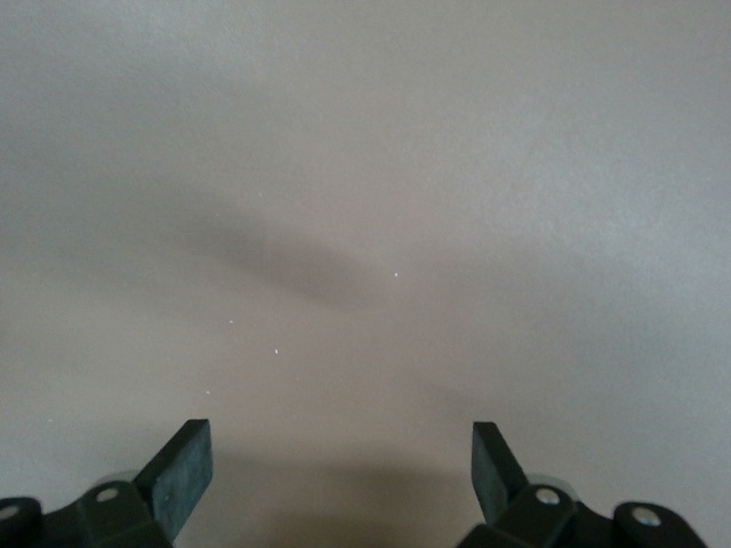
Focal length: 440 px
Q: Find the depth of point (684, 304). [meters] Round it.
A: About 0.28 meters from the camera.
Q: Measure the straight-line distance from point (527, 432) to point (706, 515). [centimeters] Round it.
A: Around 16 centimeters, point to point.
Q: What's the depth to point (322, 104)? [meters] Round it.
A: Its depth is about 0.25 meters.
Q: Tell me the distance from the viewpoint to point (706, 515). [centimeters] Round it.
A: Roughly 33 centimeters from the viewpoint.
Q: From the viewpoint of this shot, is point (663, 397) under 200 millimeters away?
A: No
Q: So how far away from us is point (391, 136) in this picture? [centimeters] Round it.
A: Maybe 26 centimeters.
